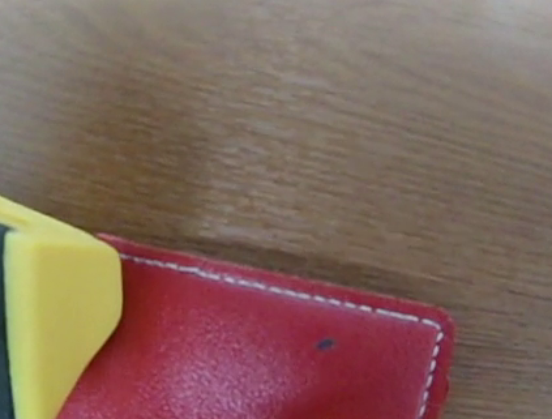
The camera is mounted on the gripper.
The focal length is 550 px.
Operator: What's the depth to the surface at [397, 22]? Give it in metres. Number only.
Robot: 0.119
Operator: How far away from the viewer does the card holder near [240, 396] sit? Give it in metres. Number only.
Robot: 0.105
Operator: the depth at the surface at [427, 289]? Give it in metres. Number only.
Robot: 0.110
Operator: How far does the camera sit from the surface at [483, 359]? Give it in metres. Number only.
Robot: 0.107
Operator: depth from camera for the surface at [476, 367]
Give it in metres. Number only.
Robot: 0.107
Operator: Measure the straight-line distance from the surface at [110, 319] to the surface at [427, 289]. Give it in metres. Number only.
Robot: 0.063
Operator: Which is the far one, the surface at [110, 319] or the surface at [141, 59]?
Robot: surface at [141, 59]
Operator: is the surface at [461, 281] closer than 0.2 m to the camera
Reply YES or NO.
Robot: YES
